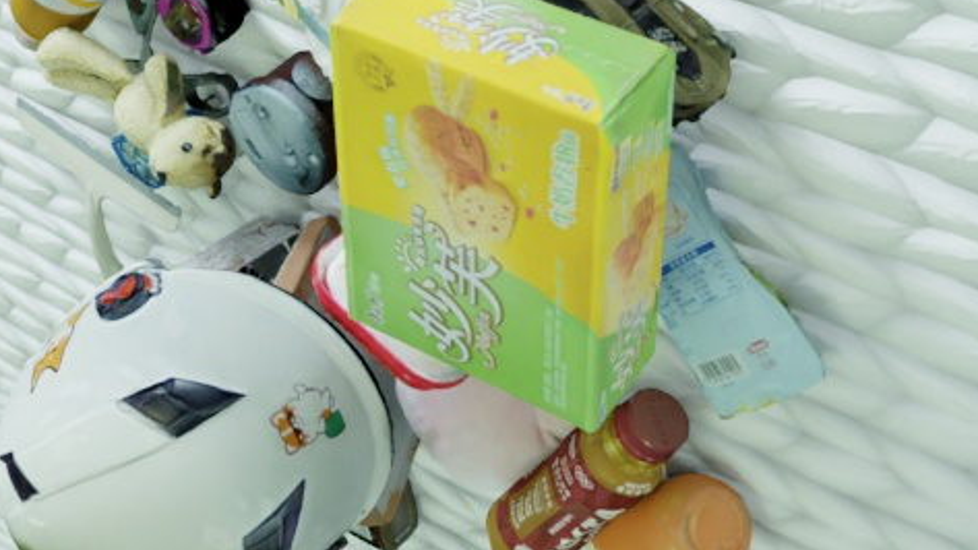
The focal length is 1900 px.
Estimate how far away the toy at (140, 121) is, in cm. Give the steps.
Edge pixels: (69, 29), (217, 197)
Physical span parallel to the image plane ≈ 14.9 cm
Span in pixels = sqrt((217 - 69)^2 + (197 - 29)^2) = 224 px
Distance = focal length * physical span / span in pixels = 1900 * 14.9 / 224 = 126.4 cm
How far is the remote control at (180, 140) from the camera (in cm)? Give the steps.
Edge pixels: (111, 148), (236, 148)
Physical span parallel to the image plane ≈ 8.9 cm
Span in pixels = 236 - 111 = 125 px
Distance = focal length * physical span / span in pixels = 1900 * 8.9 / 125 = 135.3 cm
